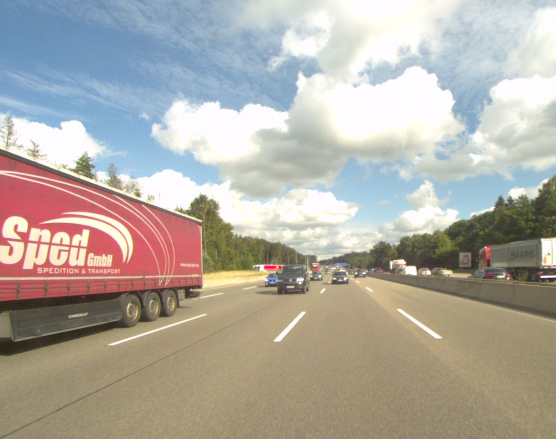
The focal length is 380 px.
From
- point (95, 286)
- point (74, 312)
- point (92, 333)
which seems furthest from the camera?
point (92, 333)

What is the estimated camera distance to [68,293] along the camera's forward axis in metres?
9.41

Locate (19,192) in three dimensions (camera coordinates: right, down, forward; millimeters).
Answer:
(-4847, -419, 8509)

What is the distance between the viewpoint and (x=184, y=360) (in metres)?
7.55

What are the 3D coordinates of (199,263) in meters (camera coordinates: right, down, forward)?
(-3.24, 2.04, 17.20)

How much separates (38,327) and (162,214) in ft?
21.0

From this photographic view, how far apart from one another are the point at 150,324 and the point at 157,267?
193 cm

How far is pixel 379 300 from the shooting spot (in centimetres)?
1793

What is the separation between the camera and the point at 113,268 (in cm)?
1122

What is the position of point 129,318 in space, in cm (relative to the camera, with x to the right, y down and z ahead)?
(-425, 301, 1186)

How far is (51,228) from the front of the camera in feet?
30.2

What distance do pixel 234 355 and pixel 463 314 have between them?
8158 mm

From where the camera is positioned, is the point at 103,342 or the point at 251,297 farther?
the point at 251,297

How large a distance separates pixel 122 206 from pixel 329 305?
919cm

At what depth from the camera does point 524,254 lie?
3067 centimetres

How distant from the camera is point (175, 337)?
1022 cm

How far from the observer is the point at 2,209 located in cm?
809

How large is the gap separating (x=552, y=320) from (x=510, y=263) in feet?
91.7

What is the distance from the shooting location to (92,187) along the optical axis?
35.2 ft

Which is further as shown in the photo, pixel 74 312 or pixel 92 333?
pixel 92 333

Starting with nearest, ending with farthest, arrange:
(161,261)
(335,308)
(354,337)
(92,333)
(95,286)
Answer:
(354,337), (95,286), (92,333), (161,261), (335,308)

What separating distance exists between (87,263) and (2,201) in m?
2.55

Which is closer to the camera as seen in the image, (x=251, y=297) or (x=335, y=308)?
(x=335, y=308)
